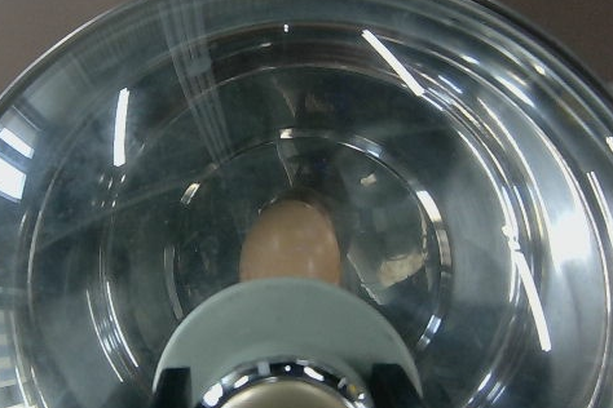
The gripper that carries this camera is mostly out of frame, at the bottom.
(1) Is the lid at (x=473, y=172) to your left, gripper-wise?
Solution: No
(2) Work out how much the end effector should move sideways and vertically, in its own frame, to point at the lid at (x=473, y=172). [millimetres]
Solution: In the gripper's frame, pointing the fingers straight at the lid at (x=473, y=172) calls for a shift of 86 mm to the right and 53 mm up.
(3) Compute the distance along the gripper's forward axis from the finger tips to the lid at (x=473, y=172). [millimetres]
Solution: The approach-axis offset between the TCP and the lid at (x=473, y=172) is 91 mm.
